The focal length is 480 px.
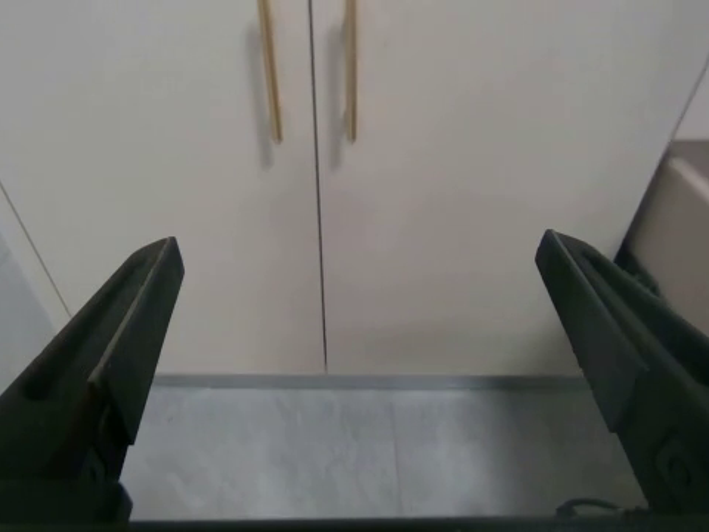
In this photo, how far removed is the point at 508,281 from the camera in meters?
0.688

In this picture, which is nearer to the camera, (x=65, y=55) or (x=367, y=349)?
(x=65, y=55)

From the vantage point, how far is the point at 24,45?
461mm

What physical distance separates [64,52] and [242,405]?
645 mm

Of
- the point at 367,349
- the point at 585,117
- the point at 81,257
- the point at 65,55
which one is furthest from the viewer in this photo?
the point at 367,349

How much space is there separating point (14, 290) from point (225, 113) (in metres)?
0.413

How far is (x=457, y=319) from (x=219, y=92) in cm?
46.7

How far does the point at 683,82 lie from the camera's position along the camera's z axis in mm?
508

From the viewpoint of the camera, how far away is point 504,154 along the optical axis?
55.8 cm

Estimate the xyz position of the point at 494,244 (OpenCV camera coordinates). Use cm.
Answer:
(18.4, -2.8, 64.3)

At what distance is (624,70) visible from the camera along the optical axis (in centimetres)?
49.8

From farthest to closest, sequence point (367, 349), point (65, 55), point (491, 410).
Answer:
point (491, 410) → point (367, 349) → point (65, 55)

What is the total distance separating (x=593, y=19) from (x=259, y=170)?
0.378 meters

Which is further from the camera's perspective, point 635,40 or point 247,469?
point 247,469

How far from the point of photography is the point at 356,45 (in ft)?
1.470

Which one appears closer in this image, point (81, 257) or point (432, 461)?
point (81, 257)

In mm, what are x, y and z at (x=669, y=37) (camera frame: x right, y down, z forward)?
(309, -224, 480)

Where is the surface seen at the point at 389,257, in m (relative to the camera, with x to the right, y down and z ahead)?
(0.046, -0.010, 0.656)

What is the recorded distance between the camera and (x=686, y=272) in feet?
1.846

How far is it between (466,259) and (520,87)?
0.769ft

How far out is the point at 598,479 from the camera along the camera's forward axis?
0.799 metres

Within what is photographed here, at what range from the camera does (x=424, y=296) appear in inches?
27.68

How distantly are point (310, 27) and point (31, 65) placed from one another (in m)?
0.297
